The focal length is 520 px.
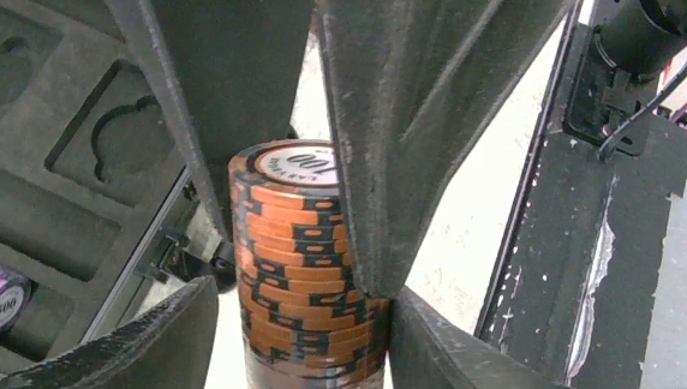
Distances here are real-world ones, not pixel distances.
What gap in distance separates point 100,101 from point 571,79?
0.385 metres

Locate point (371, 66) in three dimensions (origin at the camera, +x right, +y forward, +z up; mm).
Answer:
(4, 81, 19)

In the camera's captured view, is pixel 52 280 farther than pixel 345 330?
Yes

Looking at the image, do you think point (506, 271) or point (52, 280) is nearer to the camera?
point (52, 280)

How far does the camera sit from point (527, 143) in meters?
0.440

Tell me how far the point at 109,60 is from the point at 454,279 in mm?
289

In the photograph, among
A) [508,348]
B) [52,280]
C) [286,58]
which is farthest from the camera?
[508,348]

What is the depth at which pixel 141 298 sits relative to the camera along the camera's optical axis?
0.339 metres

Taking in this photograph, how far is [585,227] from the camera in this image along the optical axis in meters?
0.417

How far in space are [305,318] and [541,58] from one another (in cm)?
43.0

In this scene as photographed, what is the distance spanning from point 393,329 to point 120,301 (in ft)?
0.777

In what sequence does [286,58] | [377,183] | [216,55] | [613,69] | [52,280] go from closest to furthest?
1. [377,183]
2. [216,55]
3. [286,58]
4. [52,280]
5. [613,69]

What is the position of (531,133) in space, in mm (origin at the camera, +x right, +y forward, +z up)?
(157, 445, 50)

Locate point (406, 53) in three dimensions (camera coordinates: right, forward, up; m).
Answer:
(0.009, 0.081, 0.021)

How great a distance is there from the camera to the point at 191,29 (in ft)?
0.360

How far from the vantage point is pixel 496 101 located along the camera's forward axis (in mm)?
113

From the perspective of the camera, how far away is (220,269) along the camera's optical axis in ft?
1.111

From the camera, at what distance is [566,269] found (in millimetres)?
402

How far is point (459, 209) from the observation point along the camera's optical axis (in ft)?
1.340

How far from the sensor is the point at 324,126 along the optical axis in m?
0.417

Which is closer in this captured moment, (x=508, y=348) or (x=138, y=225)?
(x=138, y=225)

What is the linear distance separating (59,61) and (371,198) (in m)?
0.330

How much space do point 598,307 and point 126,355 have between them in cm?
38.6
